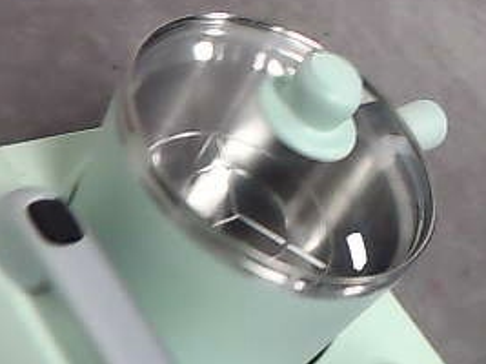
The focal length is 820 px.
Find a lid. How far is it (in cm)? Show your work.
Location: (279, 157)
Edge pixels: (129, 77), (429, 232)
Span in the image = √((429 - 129)² + (232 - 77)²) = 338 px
Physical span ≈ 15.3 cm
Depth = focal length × physical span / span in the image = 820 × 15.3 / 338 = 37.1 cm
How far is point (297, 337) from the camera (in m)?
0.368
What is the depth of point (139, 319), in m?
0.303
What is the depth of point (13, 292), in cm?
32.4
